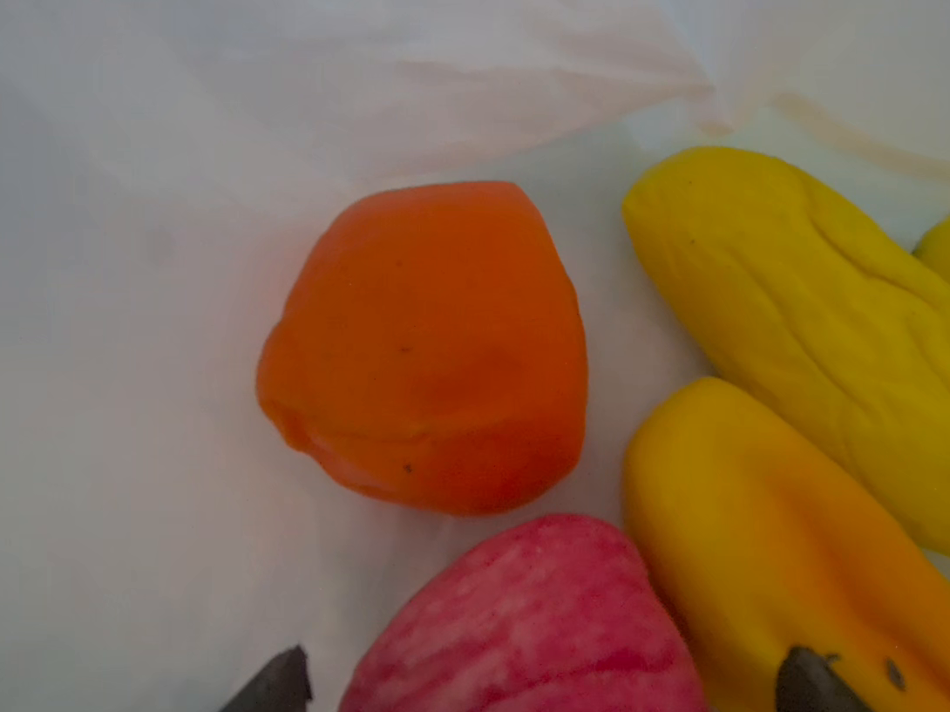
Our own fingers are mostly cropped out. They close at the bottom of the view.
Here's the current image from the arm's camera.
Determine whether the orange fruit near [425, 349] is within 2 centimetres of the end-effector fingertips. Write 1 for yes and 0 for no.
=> 0
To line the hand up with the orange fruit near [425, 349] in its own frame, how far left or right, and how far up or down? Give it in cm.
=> Left: 2.1 centimetres, up: 3.4 centimetres
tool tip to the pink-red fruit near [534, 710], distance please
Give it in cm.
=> About 0.9 centimetres
